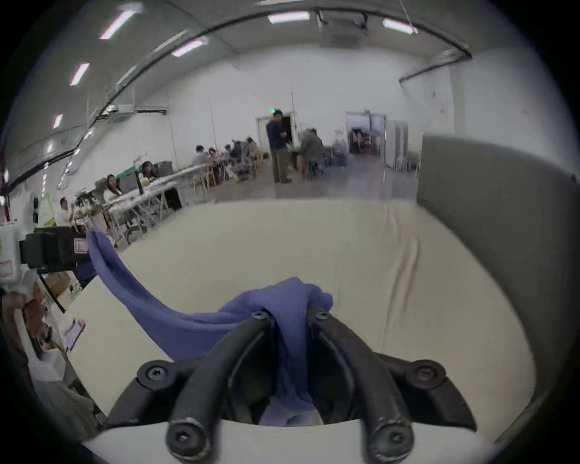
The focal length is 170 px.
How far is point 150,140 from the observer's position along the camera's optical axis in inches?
250.31

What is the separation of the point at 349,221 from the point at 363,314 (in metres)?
0.558

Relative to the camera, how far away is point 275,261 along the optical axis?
633 mm

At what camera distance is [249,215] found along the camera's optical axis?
1048 millimetres

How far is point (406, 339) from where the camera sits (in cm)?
30.4

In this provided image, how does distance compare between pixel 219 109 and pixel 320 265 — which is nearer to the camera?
pixel 320 265

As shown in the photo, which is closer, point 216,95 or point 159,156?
point 216,95

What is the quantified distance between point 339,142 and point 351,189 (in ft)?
11.237

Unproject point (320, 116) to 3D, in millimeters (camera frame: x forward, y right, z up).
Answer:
(5527, 1147, 4412)

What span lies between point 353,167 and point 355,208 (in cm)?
531.8

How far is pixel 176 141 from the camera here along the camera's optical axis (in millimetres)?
6390

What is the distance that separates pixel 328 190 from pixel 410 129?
223.70 inches

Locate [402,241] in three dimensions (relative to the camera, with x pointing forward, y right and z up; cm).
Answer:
(65.8, 49.8, -4.0)

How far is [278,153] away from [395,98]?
579.2 cm

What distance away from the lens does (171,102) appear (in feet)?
17.576

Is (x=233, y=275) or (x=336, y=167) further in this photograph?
(x=336, y=167)

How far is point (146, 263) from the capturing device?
652 millimetres

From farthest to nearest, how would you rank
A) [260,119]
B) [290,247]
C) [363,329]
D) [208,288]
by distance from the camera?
[260,119] → [290,247] → [208,288] → [363,329]

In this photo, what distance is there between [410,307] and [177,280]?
31.49 inches

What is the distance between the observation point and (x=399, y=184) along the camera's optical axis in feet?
11.662

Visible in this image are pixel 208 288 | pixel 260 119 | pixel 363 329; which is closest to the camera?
pixel 363 329

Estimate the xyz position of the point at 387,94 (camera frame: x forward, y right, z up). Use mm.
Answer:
(4557, 3823, 5407)

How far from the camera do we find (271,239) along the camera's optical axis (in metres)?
0.776
